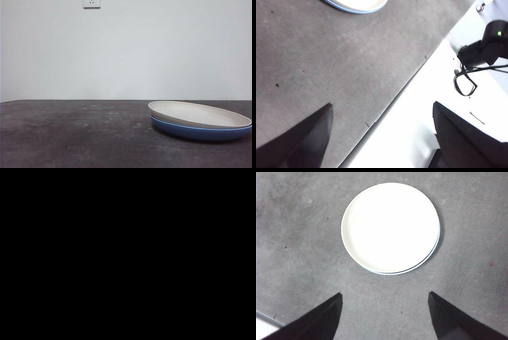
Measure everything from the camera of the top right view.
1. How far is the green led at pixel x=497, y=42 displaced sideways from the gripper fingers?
right: 24 cm
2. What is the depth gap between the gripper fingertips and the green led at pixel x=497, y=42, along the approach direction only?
33 cm
